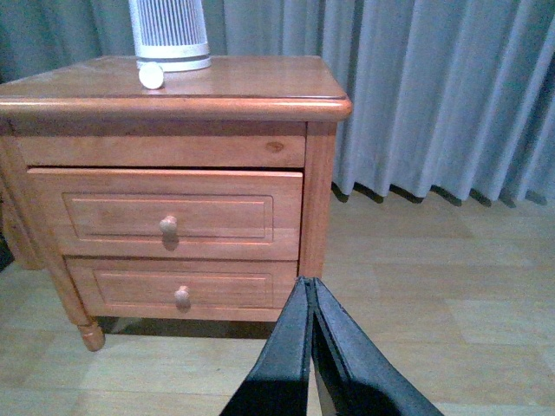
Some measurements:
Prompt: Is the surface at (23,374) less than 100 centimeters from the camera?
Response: yes

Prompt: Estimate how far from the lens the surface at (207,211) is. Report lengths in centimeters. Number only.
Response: 50.1

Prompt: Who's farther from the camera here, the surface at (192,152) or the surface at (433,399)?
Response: surface at (433,399)

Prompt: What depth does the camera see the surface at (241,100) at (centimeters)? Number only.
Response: 41.6

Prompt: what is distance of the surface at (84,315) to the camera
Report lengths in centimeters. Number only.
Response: 65.0

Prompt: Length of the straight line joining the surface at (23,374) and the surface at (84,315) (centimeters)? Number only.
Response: 16.9

